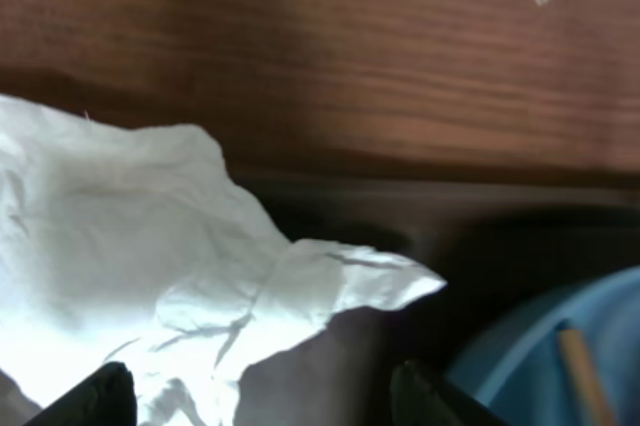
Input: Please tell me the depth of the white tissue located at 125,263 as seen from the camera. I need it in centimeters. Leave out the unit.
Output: 13.0
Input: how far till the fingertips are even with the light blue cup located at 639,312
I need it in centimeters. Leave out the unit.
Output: 7.2
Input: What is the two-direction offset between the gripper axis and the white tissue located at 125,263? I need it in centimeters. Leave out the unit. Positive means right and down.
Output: -3.8, -0.5
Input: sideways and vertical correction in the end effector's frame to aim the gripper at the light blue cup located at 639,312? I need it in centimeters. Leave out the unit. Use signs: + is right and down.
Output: 14.6, 3.6
